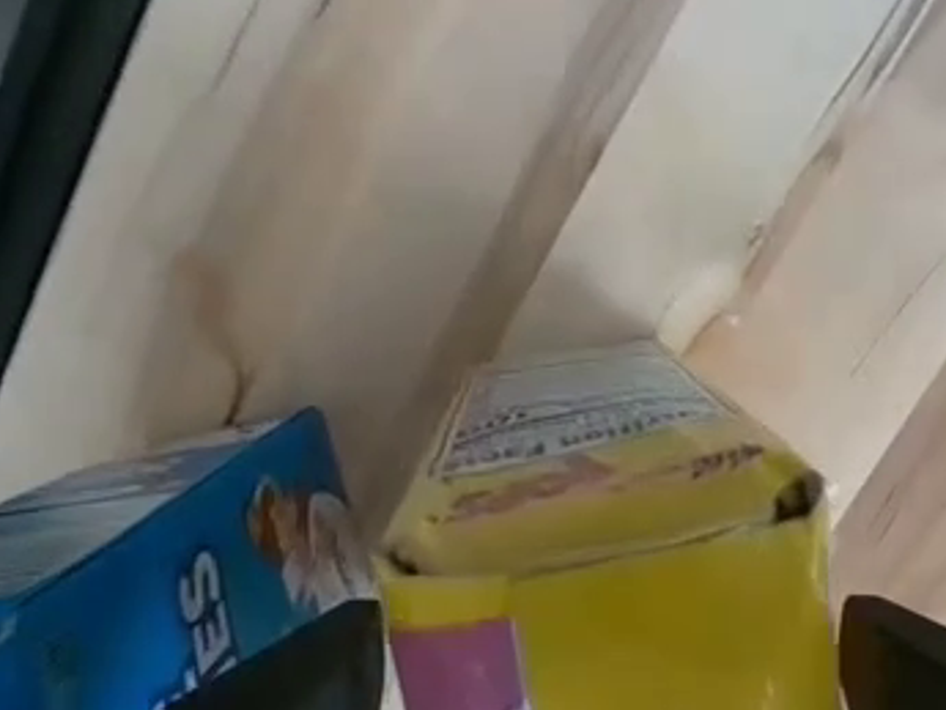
Check the distance from my fingertips to the yellow cereal box at column 601, row 670. Use cm. Just the number. Answer: 2.9
